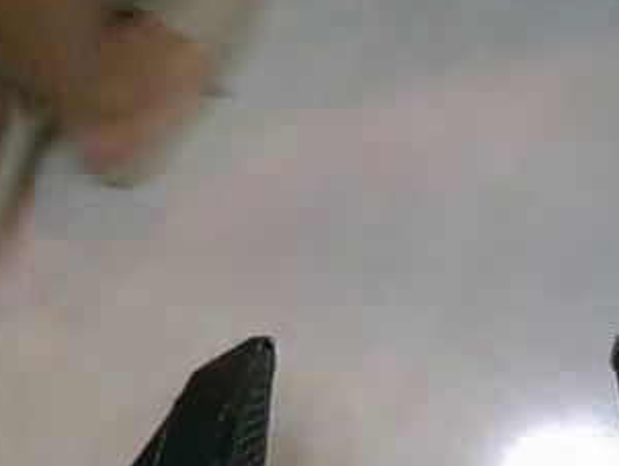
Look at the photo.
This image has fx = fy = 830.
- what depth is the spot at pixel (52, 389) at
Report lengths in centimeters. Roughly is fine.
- approximately 73 cm
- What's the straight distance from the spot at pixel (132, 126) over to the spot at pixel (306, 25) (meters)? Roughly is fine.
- approximately 0.19 m
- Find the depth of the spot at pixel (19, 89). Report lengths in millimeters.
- approximately 763 mm
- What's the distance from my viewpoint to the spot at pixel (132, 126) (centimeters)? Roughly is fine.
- approximately 73 cm
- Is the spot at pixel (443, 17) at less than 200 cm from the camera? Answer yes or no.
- yes
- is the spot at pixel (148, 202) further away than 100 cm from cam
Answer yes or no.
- no
